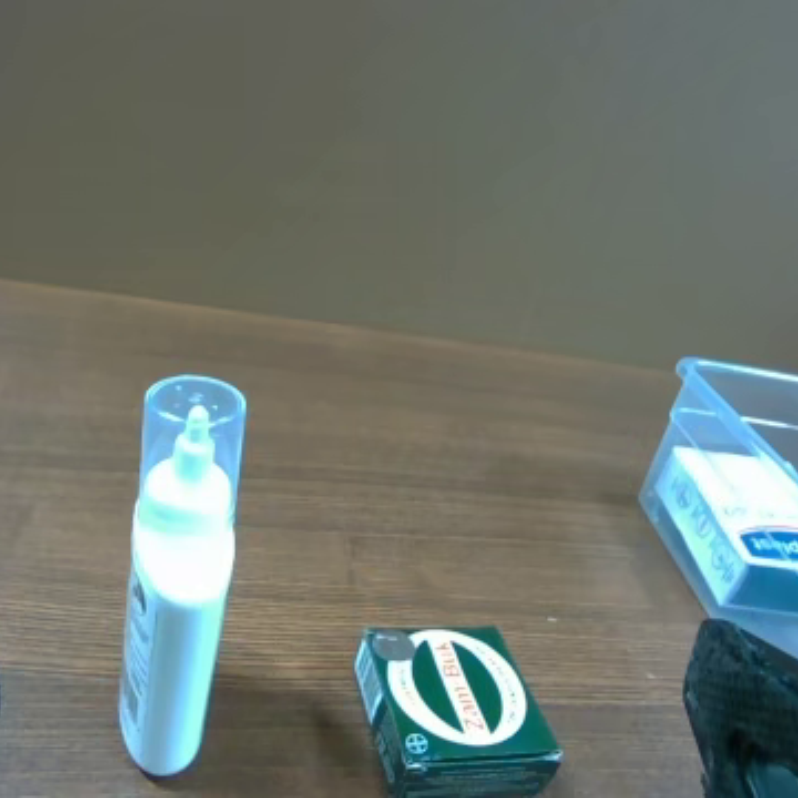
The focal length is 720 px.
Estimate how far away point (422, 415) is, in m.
0.520
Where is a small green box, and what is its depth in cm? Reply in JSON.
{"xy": [464, 739], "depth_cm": 26.1}
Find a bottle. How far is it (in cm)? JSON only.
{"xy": [193, 420], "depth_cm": 19.4}
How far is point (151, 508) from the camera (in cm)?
20.4
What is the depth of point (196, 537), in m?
0.204
